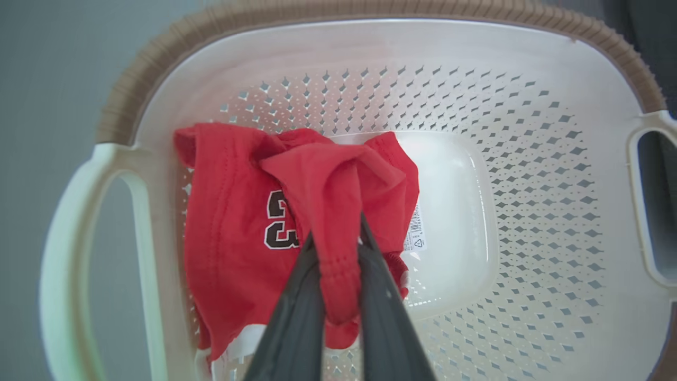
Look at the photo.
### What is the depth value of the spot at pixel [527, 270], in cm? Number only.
21.9

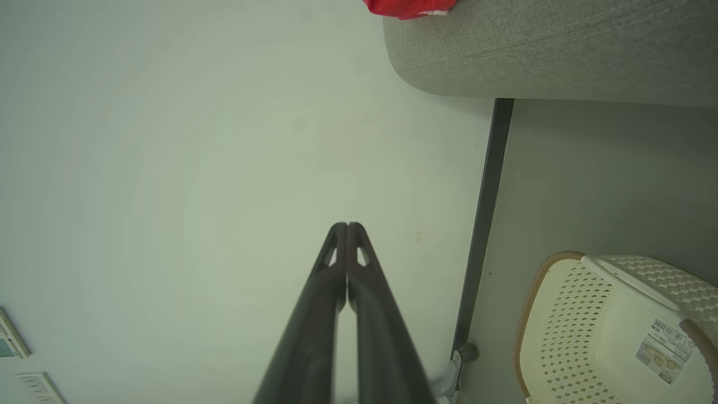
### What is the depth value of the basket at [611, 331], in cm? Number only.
44.9

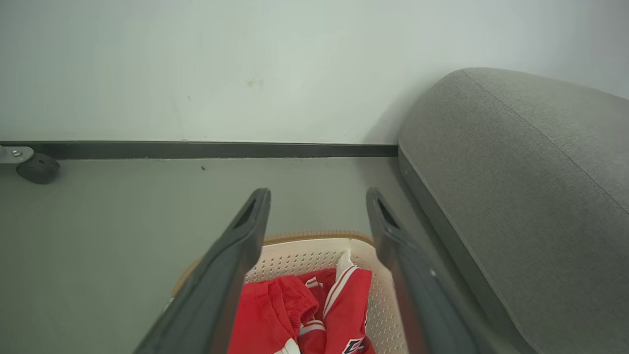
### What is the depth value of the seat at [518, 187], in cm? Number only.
36.1

